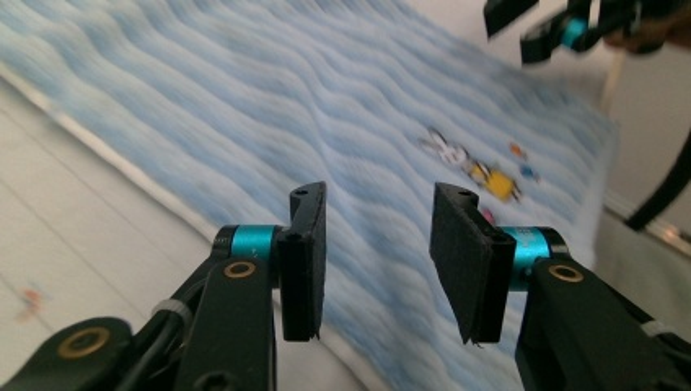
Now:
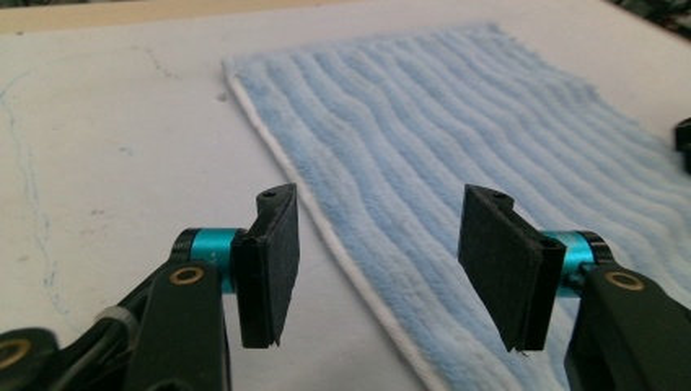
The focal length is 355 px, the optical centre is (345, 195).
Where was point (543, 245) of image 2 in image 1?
on the gripper
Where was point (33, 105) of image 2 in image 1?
out of view
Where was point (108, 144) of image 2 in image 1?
out of view
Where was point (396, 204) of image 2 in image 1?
[51, 19]
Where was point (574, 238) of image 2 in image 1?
on the gripper
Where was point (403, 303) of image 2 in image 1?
[37, 67]
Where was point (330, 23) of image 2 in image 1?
out of view
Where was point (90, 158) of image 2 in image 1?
out of view
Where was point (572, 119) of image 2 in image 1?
out of view
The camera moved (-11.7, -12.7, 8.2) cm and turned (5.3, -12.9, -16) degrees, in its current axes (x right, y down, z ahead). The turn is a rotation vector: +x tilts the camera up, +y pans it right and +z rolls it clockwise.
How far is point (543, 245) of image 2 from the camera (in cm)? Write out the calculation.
In image 1: it moves with the camera, so can't triangulate
Depth by eye ≈ 7.3 cm
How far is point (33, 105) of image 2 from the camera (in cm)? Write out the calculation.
In image 1: out of view, so can't triangulate
Depth by eye ≈ 17.0 cm
